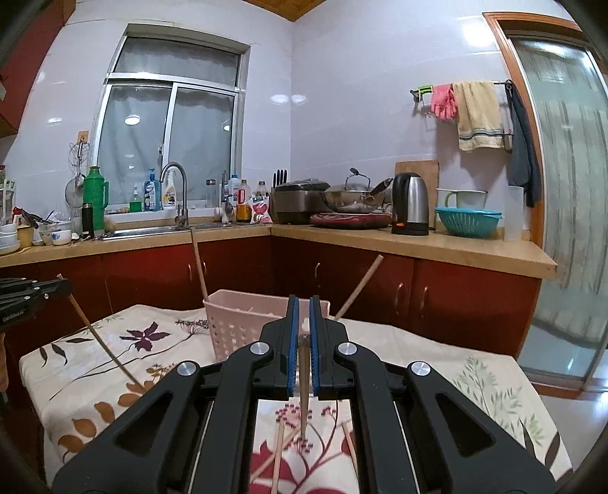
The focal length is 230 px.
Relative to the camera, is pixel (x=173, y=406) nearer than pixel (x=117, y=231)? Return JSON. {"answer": true}
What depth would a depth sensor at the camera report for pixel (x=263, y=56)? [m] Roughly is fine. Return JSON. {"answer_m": 1.53}
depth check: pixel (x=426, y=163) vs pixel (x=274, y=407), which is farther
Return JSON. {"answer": "pixel (x=426, y=163)"}
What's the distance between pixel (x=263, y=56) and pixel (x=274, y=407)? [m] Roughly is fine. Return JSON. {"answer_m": 2.29}
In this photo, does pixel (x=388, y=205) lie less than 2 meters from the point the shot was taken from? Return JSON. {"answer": true}
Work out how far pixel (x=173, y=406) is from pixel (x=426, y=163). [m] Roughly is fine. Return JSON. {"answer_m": 1.28}
